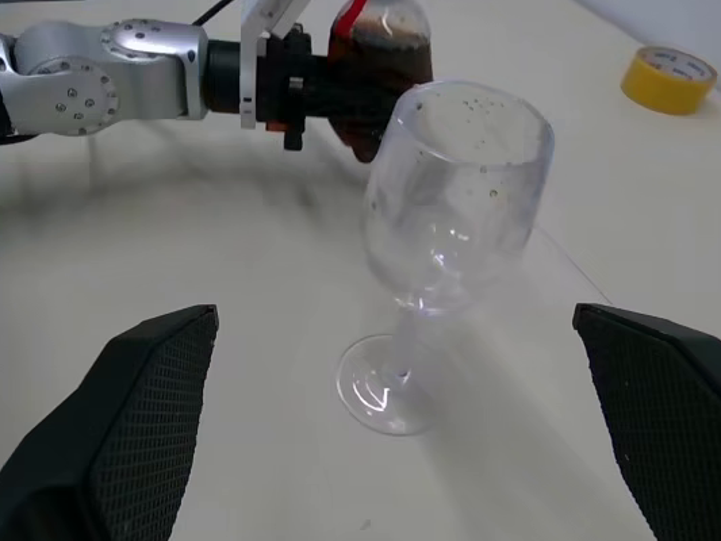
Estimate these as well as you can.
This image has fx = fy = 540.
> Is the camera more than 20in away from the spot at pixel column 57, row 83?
Nope.
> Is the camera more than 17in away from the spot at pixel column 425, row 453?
Nope.
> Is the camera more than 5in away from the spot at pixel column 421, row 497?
Yep.
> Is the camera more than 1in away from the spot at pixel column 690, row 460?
Yep.
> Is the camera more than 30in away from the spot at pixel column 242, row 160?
Nope.
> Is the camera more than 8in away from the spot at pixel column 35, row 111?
Yep.
